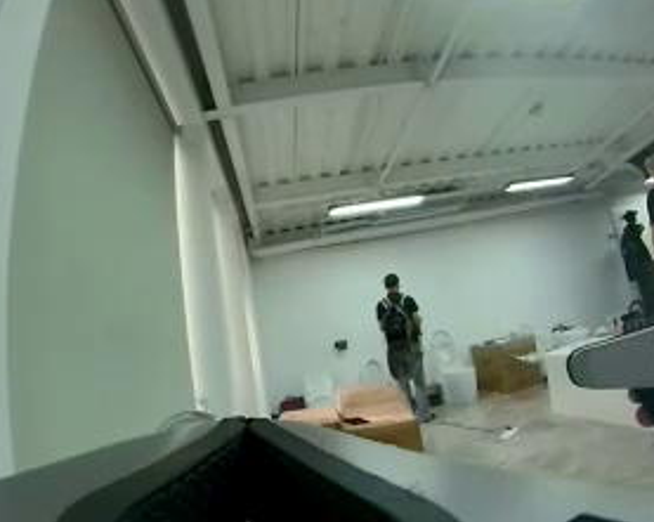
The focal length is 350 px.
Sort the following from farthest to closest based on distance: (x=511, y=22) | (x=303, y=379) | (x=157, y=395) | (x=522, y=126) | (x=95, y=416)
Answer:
(x=303, y=379)
(x=522, y=126)
(x=511, y=22)
(x=157, y=395)
(x=95, y=416)

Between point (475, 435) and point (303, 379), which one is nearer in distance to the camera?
point (475, 435)

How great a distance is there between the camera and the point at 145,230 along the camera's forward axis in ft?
4.365

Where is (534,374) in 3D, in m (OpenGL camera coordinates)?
(2.729, -1.464, -4.430)

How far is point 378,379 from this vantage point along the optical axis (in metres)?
4.779

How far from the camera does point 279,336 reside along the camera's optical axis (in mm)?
4727

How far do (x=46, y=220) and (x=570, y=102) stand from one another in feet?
15.028

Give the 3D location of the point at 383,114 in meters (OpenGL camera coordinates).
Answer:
(0.533, 1.286, -3.055)

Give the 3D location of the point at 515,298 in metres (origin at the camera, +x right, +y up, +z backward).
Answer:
(2.752, -0.557, -5.094)

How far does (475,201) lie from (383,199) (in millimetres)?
1592

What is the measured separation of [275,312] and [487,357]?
9.473 feet

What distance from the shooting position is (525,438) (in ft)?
9.347

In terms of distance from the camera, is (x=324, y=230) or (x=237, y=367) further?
(x=324, y=230)

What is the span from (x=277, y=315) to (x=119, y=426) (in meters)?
3.947

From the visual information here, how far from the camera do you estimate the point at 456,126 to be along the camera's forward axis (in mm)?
3511

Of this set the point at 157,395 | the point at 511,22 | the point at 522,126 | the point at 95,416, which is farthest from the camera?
the point at 522,126

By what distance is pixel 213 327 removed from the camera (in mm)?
1817

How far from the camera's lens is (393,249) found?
196.50 inches

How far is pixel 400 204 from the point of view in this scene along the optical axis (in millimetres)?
4511

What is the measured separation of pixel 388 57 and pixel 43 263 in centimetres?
256.8

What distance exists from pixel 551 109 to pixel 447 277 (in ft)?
8.136

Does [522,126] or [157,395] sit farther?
[522,126]

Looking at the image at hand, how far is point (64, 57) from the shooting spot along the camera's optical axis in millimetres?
760
